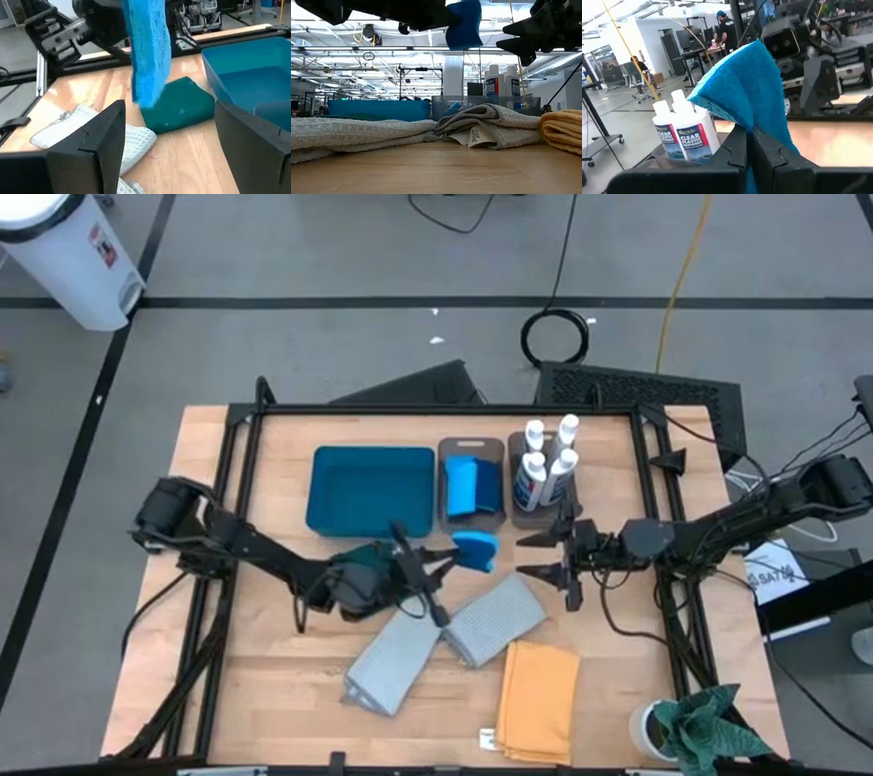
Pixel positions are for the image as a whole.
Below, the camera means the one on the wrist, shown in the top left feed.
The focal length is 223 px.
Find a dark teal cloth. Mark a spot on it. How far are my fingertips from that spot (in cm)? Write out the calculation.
Where the fingertips would meet: at (174, 109), depth: about 10.9 cm
Dark teal cloth: at (181, 105), depth: about 40.1 cm
Ahead = object depth - fingertip depth = 40.1 - 10.9 = 29.2 cm
Right of the fingertips: about 4.1 cm
Down from the fingertips: about 4.3 cm
Total distance = sqrt(ahead^2 + right^2 + down^2) = sqrt(29.2^2 + 4.1^2 + 4.3^2) = 29.8 cm
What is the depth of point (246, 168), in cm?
8.0
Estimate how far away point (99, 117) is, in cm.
8.4
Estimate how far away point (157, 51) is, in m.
0.153
